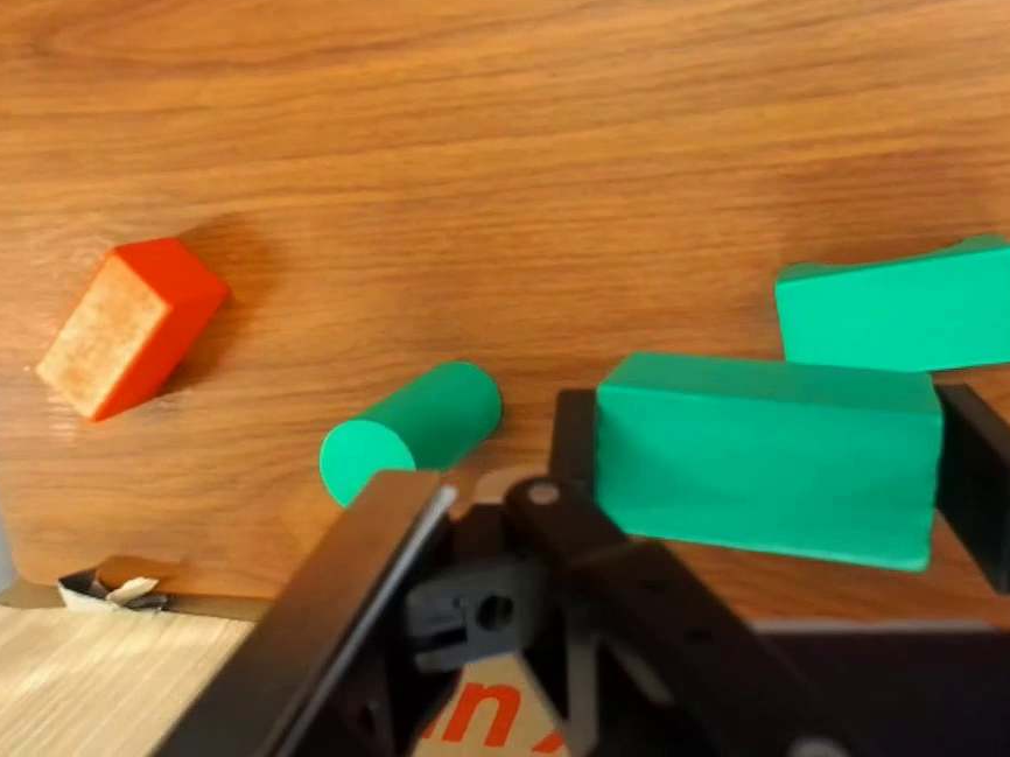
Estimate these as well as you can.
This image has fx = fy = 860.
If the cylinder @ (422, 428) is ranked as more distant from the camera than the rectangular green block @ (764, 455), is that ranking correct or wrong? Correct
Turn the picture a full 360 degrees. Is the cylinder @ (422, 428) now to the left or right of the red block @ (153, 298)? Right
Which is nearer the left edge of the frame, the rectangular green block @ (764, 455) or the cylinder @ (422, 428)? The cylinder
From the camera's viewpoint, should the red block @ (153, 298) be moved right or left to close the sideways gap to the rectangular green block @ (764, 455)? Right
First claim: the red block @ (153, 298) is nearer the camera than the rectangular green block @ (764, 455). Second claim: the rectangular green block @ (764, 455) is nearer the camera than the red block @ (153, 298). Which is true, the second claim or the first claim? The second claim
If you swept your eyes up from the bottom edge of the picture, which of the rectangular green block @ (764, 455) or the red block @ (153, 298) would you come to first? The rectangular green block
